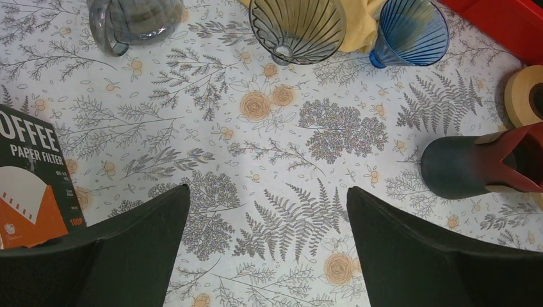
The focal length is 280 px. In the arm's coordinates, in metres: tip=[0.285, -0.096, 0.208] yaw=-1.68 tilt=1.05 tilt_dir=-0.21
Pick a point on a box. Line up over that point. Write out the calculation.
Box: pixel (40, 210)
Spot straight below the gripper: (242, 197)
Offset right in the image ≈ -0.184 m
Offset up in the image ≈ -0.014 m
Image right, in the arm's axes = (cos(yaw), sin(yaw)) = (cos(-1.68), sin(-1.68)) = (-0.109, -0.994)
Image up, in the arm's axes = (-sin(yaw), cos(yaw)) = (0.994, -0.109)
Move = offset right × image right + offset up × image up = -0.184 × (-0.109, -0.994) + (-0.014) × (0.994, -0.109) = (0.006, 0.184) m
Goal = tip + move = (0.285, -0.096) + (0.006, 0.184) = (0.291, 0.088) m
Length of the move = √(0.006² + 0.184²) = 0.184 m
Lined up before moving (within 0.02 m)? 0.184 ≥ 0.02, so no
